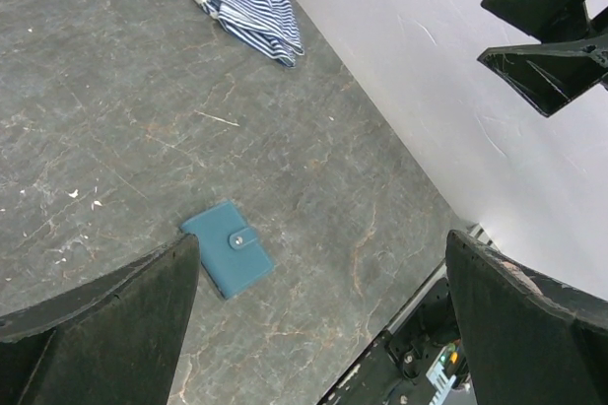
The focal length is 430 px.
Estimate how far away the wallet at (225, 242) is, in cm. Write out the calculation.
Physical span ≈ 10.5 cm
Edge pixels: (207, 211), (251, 285)
Span in the image = √((251 − 207)² + (285 − 211)²) = 86 px
Distance = focal length × physical span ÷ span in the image = 430 × 10.5 ÷ 86 = 52.5 cm
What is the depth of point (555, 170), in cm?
77.1
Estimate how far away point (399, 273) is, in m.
0.69
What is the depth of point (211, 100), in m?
0.64
